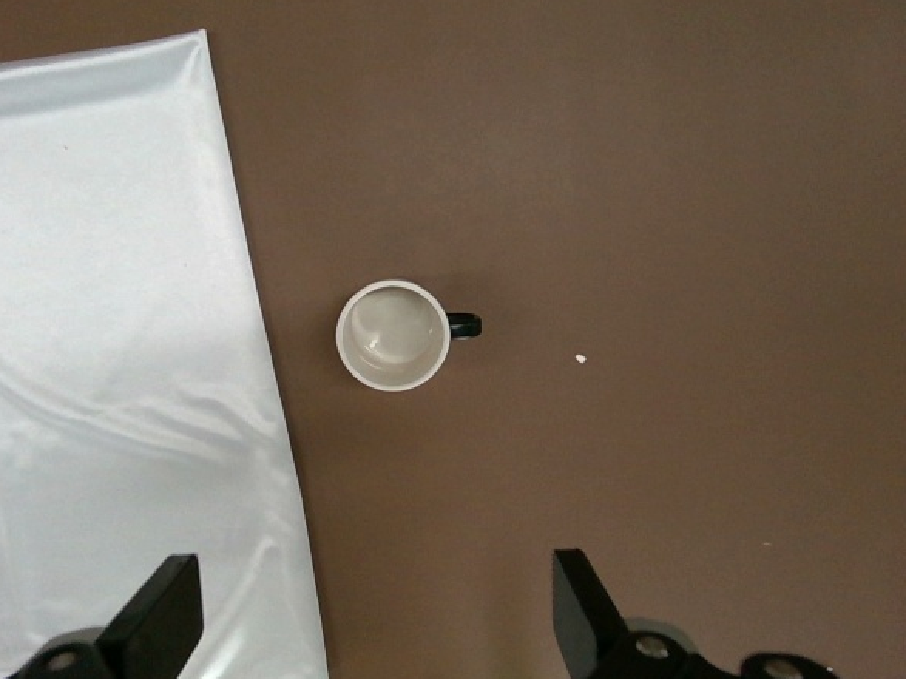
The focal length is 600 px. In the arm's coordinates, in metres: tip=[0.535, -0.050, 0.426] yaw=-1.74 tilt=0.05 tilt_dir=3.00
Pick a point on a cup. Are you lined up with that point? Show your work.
Cup: pixel (394, 334)
Spot straight below the gripper: (401, 330)
Error right in the image ≈ -0.007 m
Error up in the image ≈ -0.003 m
Image right, in the arm's axes = (cos(yaw), sin(yaw)) = (cos(-1.74), sin(-1.74)) = (-0.168, -0.986)
Image up, in the arm's axes = (-sin(yaw), cos(yaw)) = (0.986, -0.168)
Move = error right × image right + error up × image up = -0.007 × (-0.168, -0.986) + (-0.003) × (0.986, -0.168) = (-0.002, 0.007) m
Target = tip + move = (0.535, -0.050) + (-0.002, 0.007) = (0.533, -0.043) m
Distance to move = √((-0.002)² + 0.007²) = 0.007 m
Lined up (within 0.02 m)? 0.007 < 0.02, so yes
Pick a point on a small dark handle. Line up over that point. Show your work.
Small dark handle: pixel (466, 324)
Spot straight below the gripper: (401, 330)
Error right in the image ≈ 0.058 m
Error up in the image ≈ 0.014 m
Image right, in the arm's axes = (cos(yaw), sin(yaw)) = (cos(-1.74), sin(-1.74)) = (-0.168, -0.986)
Image up, in the arm's axes = (-sin(yaw), cos(yaw)) = (0.986, -0.168)
Move = error right × image right + error up × image up = 0.058 × (-0.168, -0.986) + 0.014 × (0.986, -0.168) = (0.004, -0.060) m
Target = tip + move = (0.535, -0.050) + (0.004, -0.060) = (0.539, -0.110) m
Distance to move = √(0.004² + (-0.060)²) = 0.060 m
Lined up before moving (within 0.02 m)? 0.060 ≥ 0.02, so no
